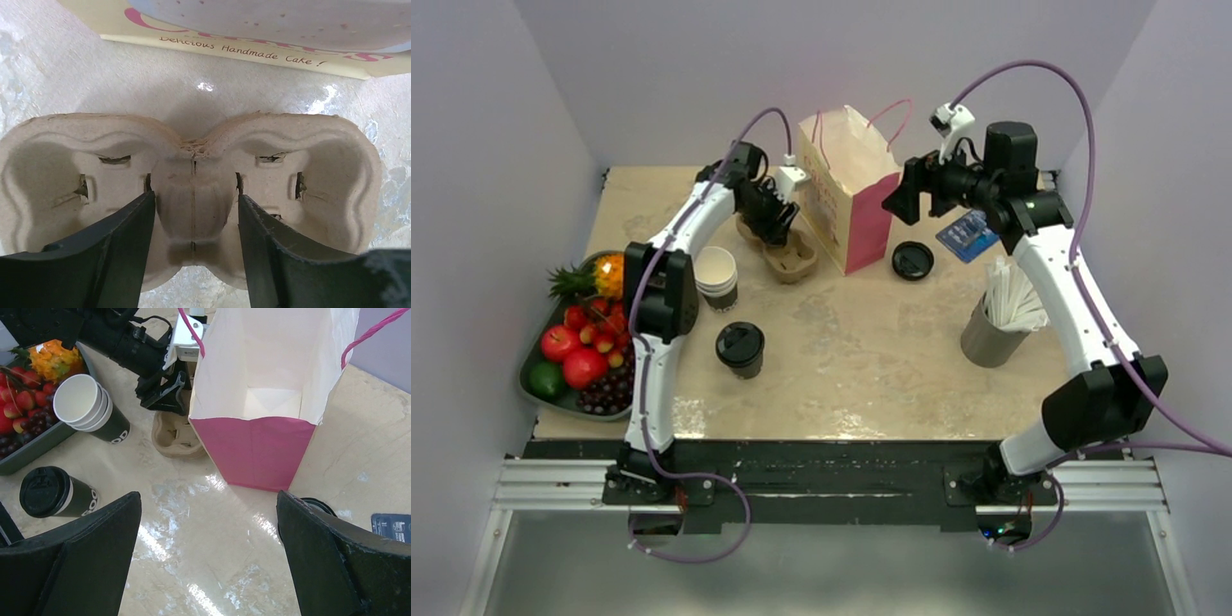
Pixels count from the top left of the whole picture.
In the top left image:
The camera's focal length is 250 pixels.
Operator: If the gripper were to line up with the brown moulded-pulp two-cup carrier at (308, 166), would it shift left or right? Use a full sentence.
Robot: With the gripper as reference, the brown moulded-pulp two-cup carrier at (308, 166) sits to the right.
Operator: Still short of the brown moulded-pulp two-cup carrier at (308, 166) after the jaws advance 0.6 in straight ahead?
Robot: yes
